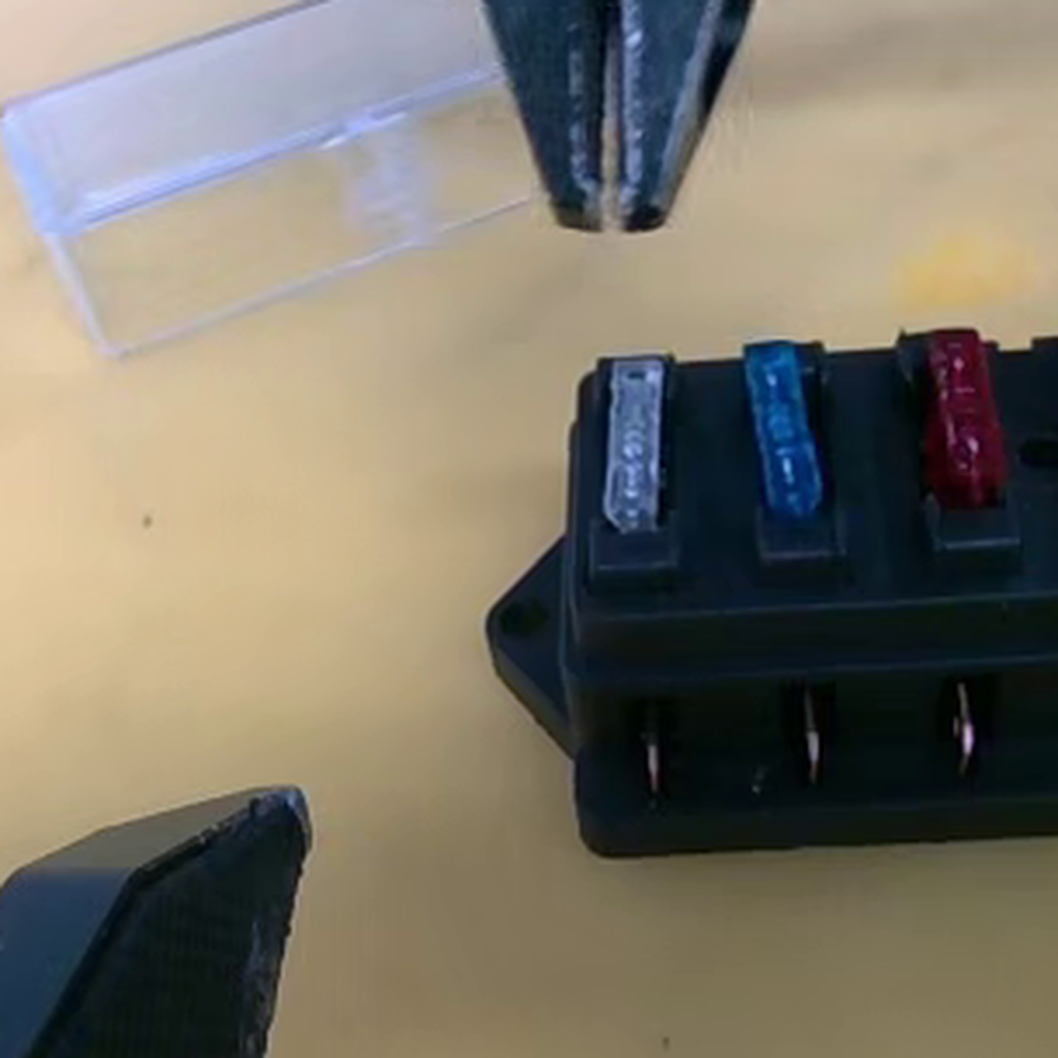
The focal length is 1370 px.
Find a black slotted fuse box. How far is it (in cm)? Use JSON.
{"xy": [938, 587], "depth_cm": 12.6}
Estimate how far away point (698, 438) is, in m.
0.137
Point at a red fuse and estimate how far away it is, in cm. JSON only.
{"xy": [969, 470], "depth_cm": 12.7}
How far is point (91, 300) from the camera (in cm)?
19.2
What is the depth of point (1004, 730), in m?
0.137
